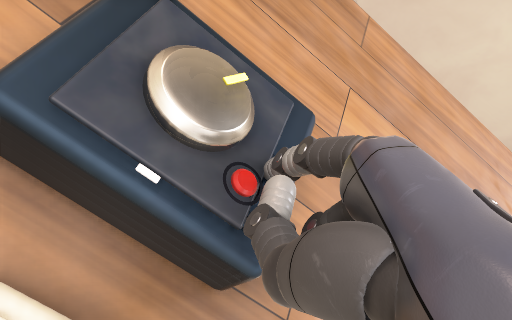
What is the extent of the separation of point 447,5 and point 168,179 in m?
1.724

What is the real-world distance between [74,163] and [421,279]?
5.93 inches

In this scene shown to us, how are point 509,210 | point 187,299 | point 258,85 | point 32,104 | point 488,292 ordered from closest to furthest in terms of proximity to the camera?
1. point 488,292
2. point 32,104
3. point 187,299
4. point 258,85
5. point 509,210

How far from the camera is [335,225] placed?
0.358ft

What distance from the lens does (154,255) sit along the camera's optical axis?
21.8 cm

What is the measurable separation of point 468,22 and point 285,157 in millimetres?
1721

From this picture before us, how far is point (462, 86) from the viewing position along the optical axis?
1.770 meters

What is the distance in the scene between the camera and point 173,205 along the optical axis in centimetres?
18.2

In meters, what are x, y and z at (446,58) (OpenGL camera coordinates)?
(0.861, 0.459, -1.702)

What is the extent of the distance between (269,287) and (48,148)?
0.380 ft

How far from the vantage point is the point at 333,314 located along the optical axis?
102mm

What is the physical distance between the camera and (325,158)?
6.30 inches

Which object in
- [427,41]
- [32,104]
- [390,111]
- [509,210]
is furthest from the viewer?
[427,41]

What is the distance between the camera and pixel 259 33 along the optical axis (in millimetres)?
370

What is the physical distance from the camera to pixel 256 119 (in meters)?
0.235

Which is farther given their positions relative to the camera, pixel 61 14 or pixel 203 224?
pixel 61 14

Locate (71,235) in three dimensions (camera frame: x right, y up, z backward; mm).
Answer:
(-97, -40, -198)

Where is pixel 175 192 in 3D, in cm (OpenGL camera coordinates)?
(-4.0, -1.6, -18.6)

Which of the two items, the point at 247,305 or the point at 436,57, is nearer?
the point at 247,305

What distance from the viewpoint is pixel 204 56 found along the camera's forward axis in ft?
0.701

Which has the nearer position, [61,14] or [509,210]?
[61,14]

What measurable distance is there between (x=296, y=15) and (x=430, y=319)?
402 millimetres
